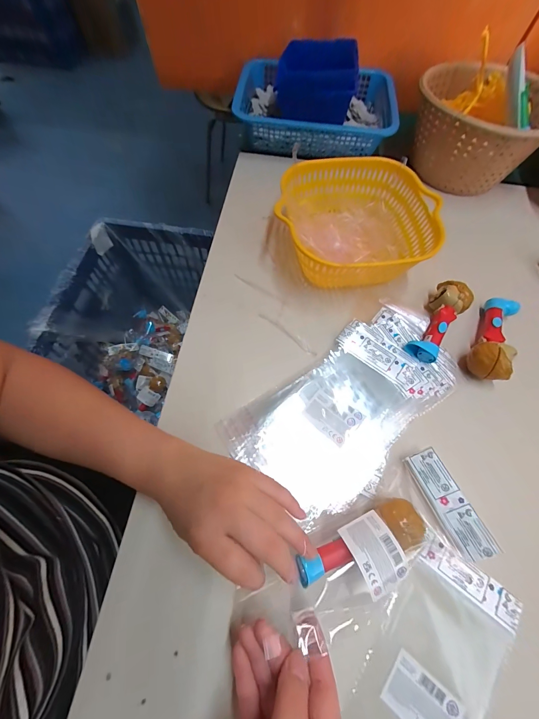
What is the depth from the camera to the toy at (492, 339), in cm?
35.6
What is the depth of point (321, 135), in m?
0.497
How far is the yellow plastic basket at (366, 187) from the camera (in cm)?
39.5
